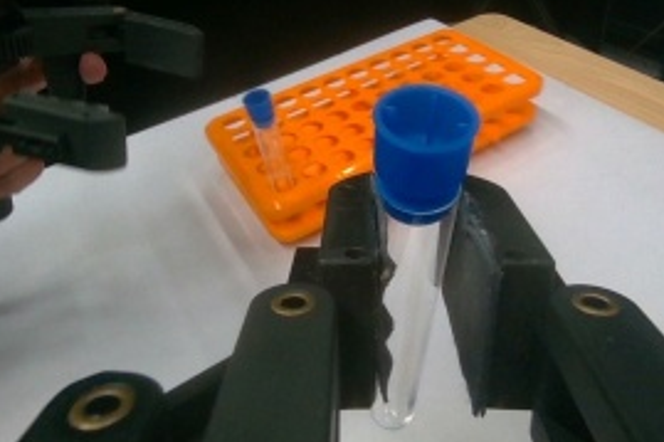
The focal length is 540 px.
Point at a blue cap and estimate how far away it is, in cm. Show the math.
Position in the image: (428, 119)
Opposite edges: (399, 217), (434, 88)
Size in the image = √((434 − 399)² + (217 − 88)²) = 134 px
Real size ≈ 1.9 cm
Distance = focal length × real size / size in the image = 540 × 1.9 / 134 = 7.7 cm
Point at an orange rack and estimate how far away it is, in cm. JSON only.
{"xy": [327, 124], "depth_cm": 39.8}
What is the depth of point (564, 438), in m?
0.070
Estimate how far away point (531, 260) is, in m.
0.073
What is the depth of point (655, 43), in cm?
146.1
